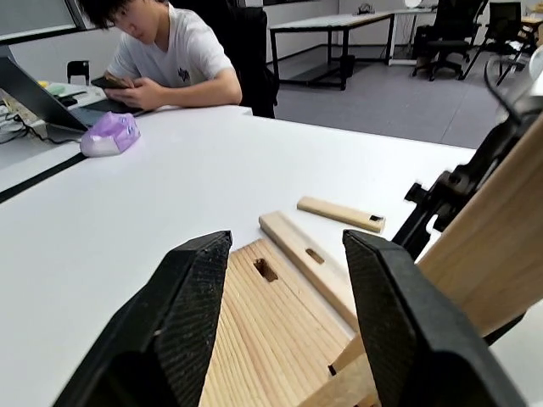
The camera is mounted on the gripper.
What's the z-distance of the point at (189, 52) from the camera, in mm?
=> 895 millimeters
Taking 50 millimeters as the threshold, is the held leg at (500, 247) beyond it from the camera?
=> yes
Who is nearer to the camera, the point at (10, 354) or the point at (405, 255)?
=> the point at (405, 255)
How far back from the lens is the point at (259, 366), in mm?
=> 221 millimeters
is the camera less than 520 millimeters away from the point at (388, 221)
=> yes
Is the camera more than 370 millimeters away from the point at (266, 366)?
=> no
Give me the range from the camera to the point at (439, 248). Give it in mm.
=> 107 millimeters
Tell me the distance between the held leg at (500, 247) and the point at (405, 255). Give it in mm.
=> 52 millimeters
